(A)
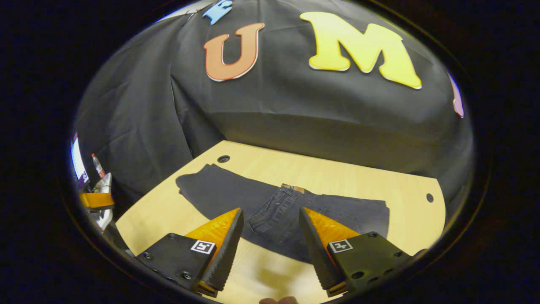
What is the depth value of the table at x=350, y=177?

Around 389 mm.

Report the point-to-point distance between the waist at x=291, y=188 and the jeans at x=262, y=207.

Around 86 mm.

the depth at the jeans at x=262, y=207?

Around 294 mm.

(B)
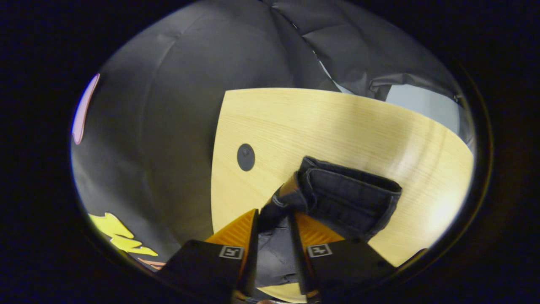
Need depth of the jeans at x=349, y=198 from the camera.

Around 118 mm.

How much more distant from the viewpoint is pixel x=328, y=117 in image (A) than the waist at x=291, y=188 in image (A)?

Around 74 mm.

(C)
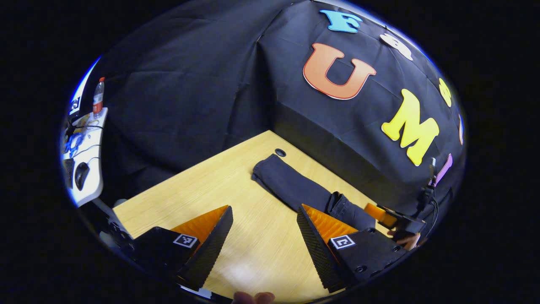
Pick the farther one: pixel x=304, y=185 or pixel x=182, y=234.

Pixel x=304, y=185.

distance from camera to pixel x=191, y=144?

Around 682 mm.

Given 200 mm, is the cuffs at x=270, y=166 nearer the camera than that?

No.

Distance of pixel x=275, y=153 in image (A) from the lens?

Around 569 mm.

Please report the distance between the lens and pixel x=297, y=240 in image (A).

Around 200 mm.

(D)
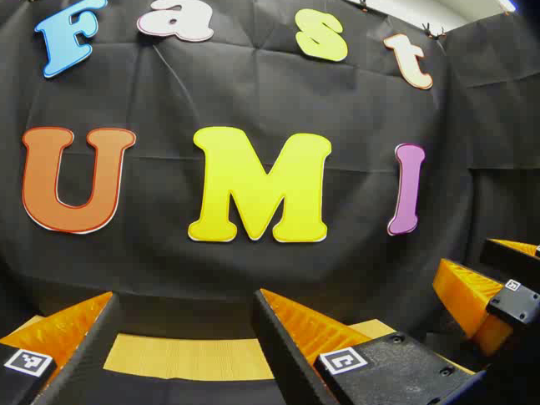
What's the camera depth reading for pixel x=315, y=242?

Around 678 mm.

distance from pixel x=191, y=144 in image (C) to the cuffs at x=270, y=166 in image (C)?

Around 515 mm.

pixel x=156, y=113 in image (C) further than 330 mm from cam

Yes.

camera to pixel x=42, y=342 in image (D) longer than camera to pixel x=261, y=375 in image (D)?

No.

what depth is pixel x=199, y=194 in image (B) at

Around 311 mm.

